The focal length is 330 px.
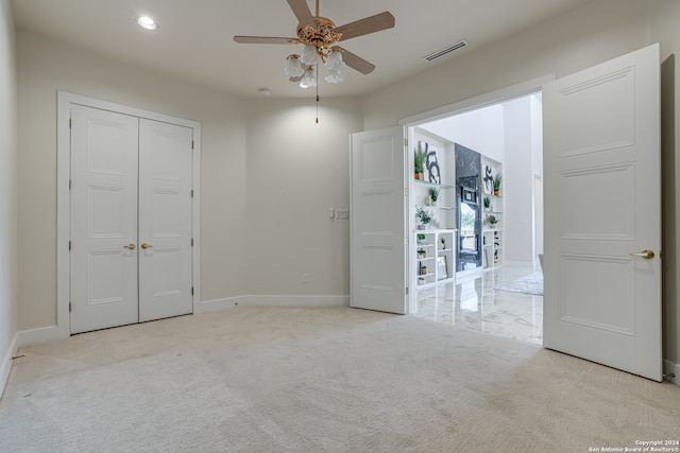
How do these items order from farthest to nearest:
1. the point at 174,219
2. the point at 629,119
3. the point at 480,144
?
the point at 480,144 → the point at 174,219 → the point at 629,119

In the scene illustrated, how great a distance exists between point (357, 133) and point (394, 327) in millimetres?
2663

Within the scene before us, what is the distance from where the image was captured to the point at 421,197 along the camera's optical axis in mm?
6363

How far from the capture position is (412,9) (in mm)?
2850

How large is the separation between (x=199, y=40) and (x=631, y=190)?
4009mm

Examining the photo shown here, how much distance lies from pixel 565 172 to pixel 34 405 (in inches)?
165

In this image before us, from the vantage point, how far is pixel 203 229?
4.41m

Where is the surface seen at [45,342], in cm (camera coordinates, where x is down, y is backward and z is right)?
(113, -320, -287)

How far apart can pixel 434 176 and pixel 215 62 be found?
4.48 m

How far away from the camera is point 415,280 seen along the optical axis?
5969mm

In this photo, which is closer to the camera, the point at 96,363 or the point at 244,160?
the point at 96,363

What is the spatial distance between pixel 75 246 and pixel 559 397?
445cm

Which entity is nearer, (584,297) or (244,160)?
(584,297)

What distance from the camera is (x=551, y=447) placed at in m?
1.61

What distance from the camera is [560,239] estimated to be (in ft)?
9.36

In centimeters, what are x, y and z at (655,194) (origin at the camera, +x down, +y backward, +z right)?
(-22, -232, 222)

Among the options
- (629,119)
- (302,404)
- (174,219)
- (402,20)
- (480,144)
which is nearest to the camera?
(302,404)

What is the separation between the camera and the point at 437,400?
206cm

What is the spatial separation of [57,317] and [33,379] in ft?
3.70

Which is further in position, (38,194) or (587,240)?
(38,194)

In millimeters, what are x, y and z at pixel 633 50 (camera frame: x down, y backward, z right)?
(-1370, -2555, 2283)

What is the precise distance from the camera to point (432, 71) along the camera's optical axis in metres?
3.92

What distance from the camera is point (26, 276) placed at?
3.15 m
